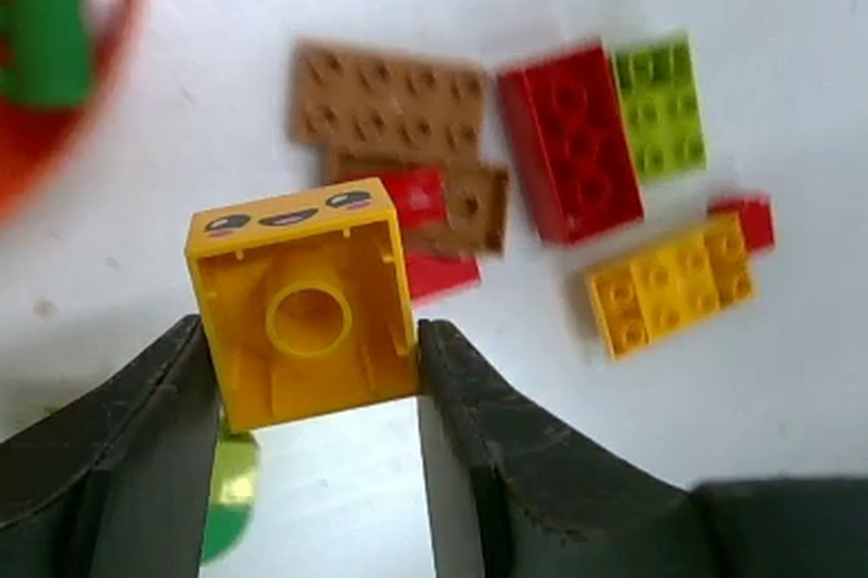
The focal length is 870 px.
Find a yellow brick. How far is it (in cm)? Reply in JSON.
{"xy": [295, 275], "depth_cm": 13.3}
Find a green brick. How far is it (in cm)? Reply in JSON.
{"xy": [665, 147], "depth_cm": 30.1}
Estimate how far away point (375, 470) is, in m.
0.303
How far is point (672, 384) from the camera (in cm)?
33.4
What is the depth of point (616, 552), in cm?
4.4
